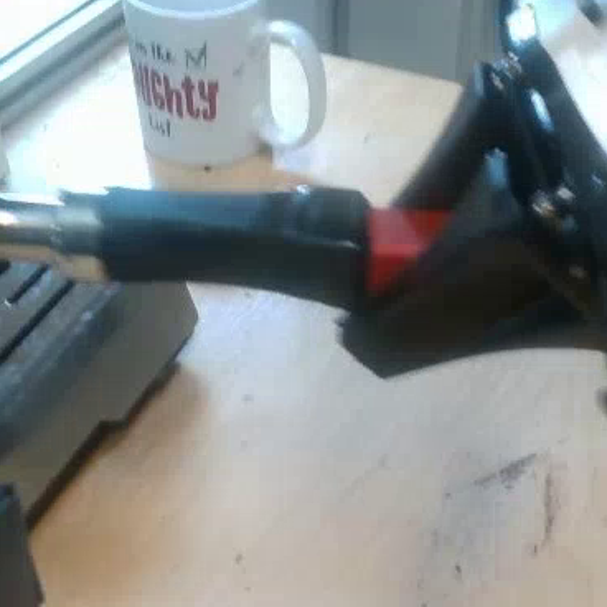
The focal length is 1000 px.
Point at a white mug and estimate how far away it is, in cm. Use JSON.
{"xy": [202, 35], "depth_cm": 53.4}
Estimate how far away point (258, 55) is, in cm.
55.8
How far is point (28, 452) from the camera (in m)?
0.38
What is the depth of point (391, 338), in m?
0.26
